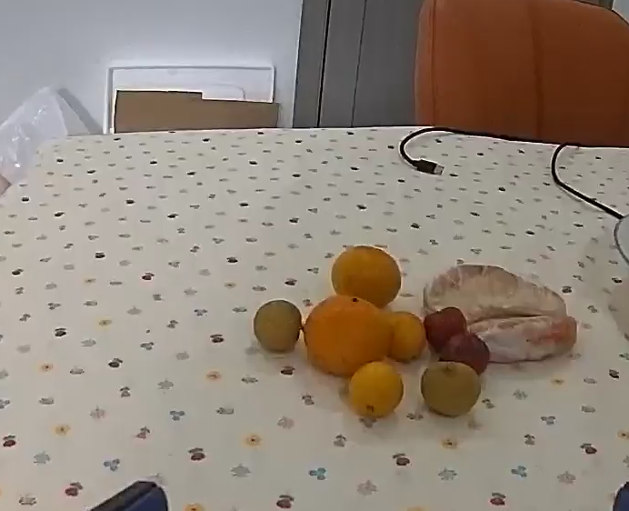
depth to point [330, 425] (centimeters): 30.6
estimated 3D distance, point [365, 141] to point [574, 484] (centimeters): 45.2
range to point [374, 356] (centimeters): 32.9
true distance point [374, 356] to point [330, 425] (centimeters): 4.3
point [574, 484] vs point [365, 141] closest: point [574, 484]
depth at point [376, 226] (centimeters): 49.5
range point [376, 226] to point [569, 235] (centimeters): 15.3
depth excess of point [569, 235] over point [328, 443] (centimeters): 20.9
